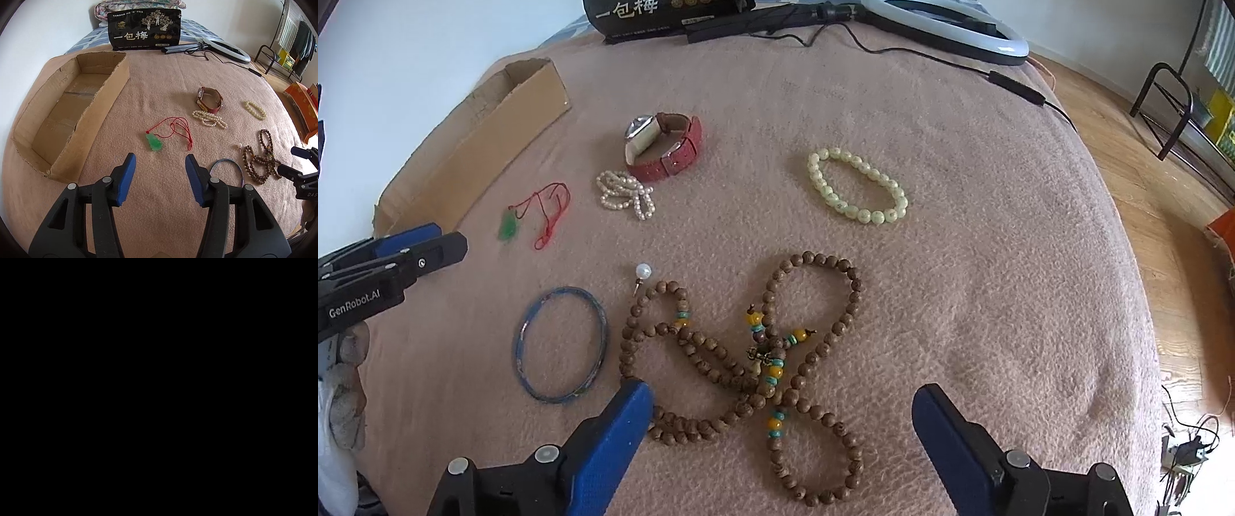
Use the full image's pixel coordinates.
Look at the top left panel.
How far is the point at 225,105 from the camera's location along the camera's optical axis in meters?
0.235

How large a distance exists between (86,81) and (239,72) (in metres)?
0.475

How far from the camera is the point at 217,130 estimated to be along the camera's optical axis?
0.654 ft

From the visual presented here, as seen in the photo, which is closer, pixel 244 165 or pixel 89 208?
pixel 89 208

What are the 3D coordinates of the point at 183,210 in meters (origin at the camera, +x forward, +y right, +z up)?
(0.130, 0.032, -0.113)

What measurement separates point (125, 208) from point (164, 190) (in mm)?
58

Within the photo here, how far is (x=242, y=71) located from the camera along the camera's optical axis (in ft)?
1.127

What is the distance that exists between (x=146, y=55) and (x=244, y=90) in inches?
12.16

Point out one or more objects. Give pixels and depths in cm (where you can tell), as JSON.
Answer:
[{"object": "pale bead bracelet", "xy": [255, 110]}, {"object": "orange box", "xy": [302, 107]}, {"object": "pearl strand", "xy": [209, 118]}, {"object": "red-strap watch", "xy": [209, 99], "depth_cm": 24.1}, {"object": "black snack bag", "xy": [145, 30], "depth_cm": 30.1}, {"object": "blue bangle", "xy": [226, 170]}]

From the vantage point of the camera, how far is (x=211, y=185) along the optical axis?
68 millimetres

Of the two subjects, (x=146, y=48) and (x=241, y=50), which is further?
(x=241, y=50)

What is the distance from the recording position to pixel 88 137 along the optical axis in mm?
152

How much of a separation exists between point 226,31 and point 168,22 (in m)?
1.565

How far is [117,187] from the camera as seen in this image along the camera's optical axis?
6.6cm

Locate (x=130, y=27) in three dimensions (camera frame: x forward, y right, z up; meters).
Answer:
(0.289, -0.090, 0.310)

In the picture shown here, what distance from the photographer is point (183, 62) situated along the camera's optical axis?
32.0cm

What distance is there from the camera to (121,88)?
233mm

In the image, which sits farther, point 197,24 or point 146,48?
point 197,24
